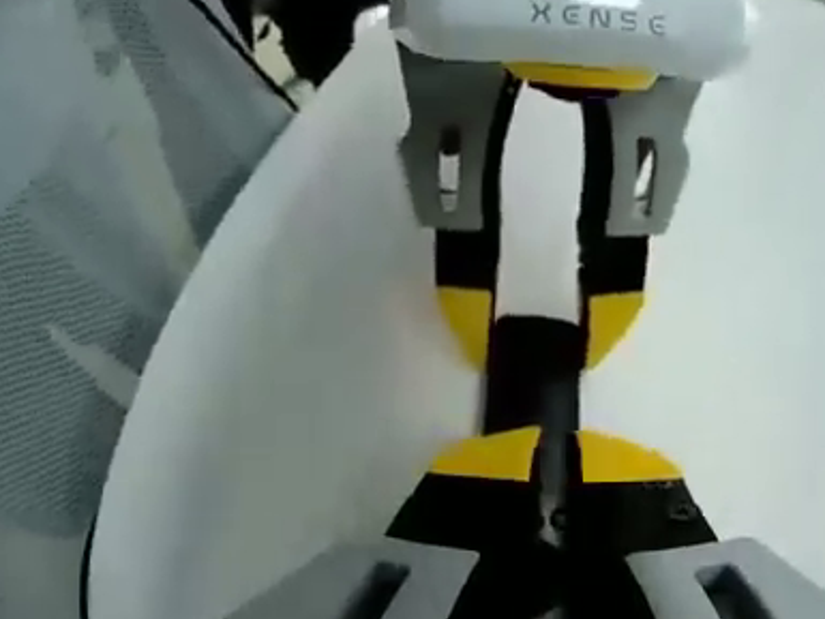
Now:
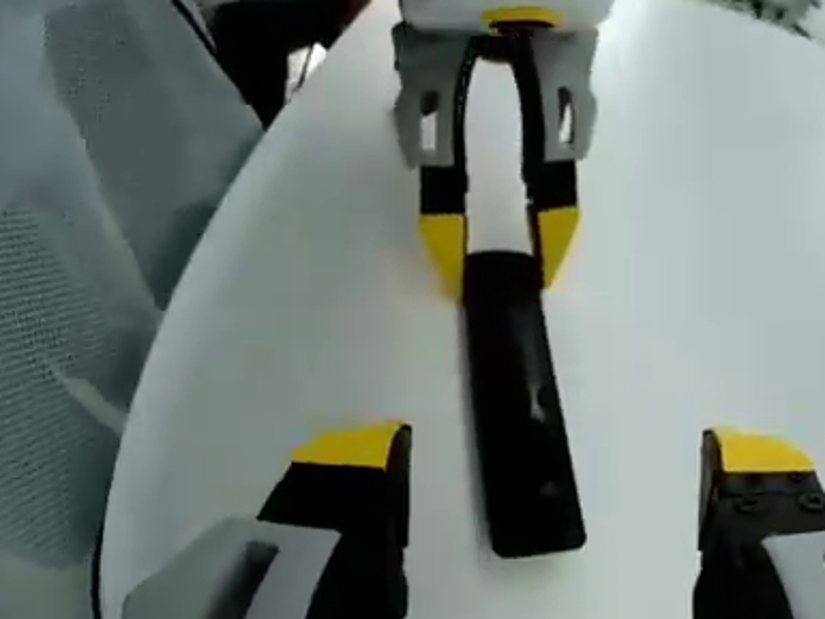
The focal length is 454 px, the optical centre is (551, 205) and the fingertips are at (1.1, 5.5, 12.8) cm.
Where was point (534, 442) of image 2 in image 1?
[540, 556]
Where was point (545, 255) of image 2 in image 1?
[592, 335]
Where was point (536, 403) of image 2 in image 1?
[549, 525]
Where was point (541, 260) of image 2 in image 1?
[587, 335]
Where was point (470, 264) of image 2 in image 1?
[497, 333]
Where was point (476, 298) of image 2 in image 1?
[501, 371]
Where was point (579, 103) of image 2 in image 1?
[665, 157]
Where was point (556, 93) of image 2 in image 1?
[634, 143]
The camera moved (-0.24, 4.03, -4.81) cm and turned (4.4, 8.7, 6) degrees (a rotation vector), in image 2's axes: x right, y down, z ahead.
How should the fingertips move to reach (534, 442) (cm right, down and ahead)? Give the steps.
Same point in image 1: (540, 556)
Lens distortion: too large to triangulate
Estimated depth ≈ 16.5 cm
Right of the camera ≈ -0.7 cm
Down from the camera ≈ 9.5 cm
Offset = (right, down, depth) - fingertips = (-0.7, 9.5, 16.5) - (1.1, 5.5, 12.8) = (-1.8, 4.0, 3.7) cm
Would closing now pinch that exact spot? no
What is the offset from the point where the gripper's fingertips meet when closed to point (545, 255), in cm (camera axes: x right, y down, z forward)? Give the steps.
Same point in image 1: (592, 335)
Lens distortion: small
Without the rotation = (592, 335) rotated by (-4.4, -8.7, -6) degrees = (539, 371)
Parallax in y = 371 - 255 = 116 px
Pixels from centre = 371 - 205 = 166 px
Depth = (focal length * move down - pixels from centre * move ahead) / parallax = (454 * 4.03 - 166 * (-4.81)) / 116 = (1829.62 - (-798.46)) / 116 = 2628.08 / 116 = 22.7 cm
Right of the camera = (x - centre x) * depth / focal length = (545 - 551) * 22.7 / 454 = -0.3 cm
Down from the camera = (y - centre y) * depth / focal length = (255 - 205) * 22.7 / 454 = 2.5 cm
Offset = (right, down, depth) - fingertips = (-0.3, 2.5, 22.7) - (1.1, 5.5, 12.8) = (-1.4, -3.0, 9.9) cm
Would closing now pinch that exact spot? no
